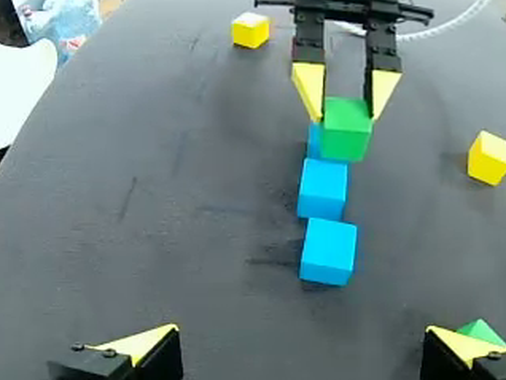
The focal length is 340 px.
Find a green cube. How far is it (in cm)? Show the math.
Pixel: (346, 115)
Edges: (345, 161), (349, 99)
Apparent size = √((349 - 345)² + (161 - 99)²) = 62 px
Real size ≈ 4.1 cm
Depth = focal length · real size / apparent size = 340 · 4.1 / 62 = 22.5 cm
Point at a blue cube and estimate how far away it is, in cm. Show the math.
Pixel: (328, 248)
Edges: (323, 284), (334, 221)
Apparent size = √((334 - 323)² + (284 - 221)²) = 64 px
Real size ≈ 3.9 cm
Depth = focal length · real size / apparent size = 340 · 3.9 / 64 = 20.7 cm
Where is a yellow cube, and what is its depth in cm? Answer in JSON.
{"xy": [492, 153], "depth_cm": 24.4}
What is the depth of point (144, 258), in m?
0.213
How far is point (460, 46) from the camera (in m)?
0.396
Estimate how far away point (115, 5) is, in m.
1.947
